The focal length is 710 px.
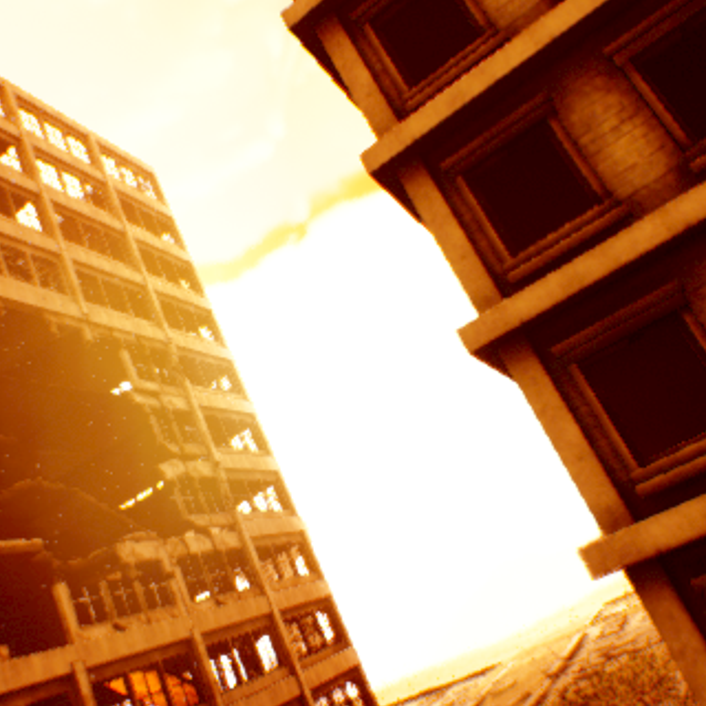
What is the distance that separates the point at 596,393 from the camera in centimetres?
926

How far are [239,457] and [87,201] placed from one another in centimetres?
1331

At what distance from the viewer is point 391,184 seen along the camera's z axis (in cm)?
1106

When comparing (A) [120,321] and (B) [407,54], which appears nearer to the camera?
(B) [407,54]

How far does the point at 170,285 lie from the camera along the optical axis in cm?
3302

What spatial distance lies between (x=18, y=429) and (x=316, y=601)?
15.8 meters

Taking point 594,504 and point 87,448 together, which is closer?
point 594,504

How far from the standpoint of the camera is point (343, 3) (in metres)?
11.6

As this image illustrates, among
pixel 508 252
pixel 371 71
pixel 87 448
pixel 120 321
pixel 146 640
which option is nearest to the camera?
pixel 508 252

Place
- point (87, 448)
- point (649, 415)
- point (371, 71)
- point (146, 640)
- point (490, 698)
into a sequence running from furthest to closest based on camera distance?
point (87, 448) > point (490, 698) > point (146, 640) > point (649, 415) > point (371, 71)

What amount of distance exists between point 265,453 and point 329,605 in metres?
7.37

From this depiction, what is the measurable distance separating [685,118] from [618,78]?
453cm

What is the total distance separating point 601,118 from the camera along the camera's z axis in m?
9.79

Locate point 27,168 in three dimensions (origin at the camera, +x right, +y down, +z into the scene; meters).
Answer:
(-13.38, -7.46, 27.81)

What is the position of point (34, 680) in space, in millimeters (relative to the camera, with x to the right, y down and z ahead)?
(-7663, 7852, 15705)

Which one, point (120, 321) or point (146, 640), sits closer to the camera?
point (146, 640)

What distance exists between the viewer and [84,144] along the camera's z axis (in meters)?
33.6

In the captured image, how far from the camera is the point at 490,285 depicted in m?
9.90

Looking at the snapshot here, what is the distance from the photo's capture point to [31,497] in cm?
2287

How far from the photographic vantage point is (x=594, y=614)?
3443cm

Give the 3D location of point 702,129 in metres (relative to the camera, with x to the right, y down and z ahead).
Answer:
(6.41, -4.13, 14.33)

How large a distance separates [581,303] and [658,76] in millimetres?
4695

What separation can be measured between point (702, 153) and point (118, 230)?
27083mm
